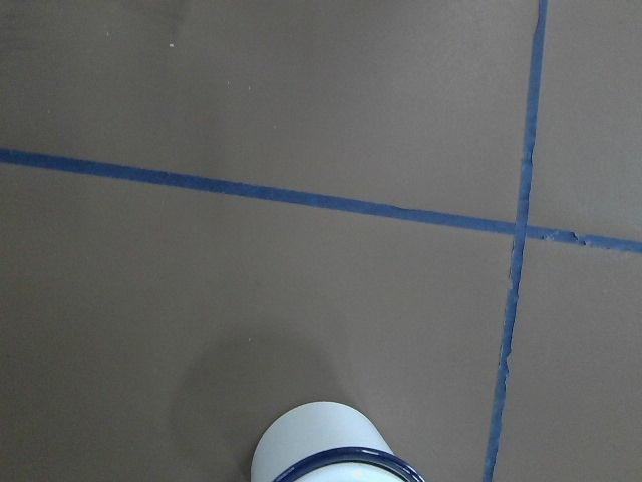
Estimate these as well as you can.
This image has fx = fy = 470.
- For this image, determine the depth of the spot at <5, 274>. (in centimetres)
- About 31 centimetres.
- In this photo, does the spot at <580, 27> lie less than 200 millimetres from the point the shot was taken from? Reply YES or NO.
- NO.
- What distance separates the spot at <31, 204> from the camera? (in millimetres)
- About 316 millimetres.
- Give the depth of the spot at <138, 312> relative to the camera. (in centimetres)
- About 33 centimetres.
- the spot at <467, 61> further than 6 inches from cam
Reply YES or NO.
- YES.
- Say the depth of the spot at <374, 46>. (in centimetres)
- About 35 centimetres.
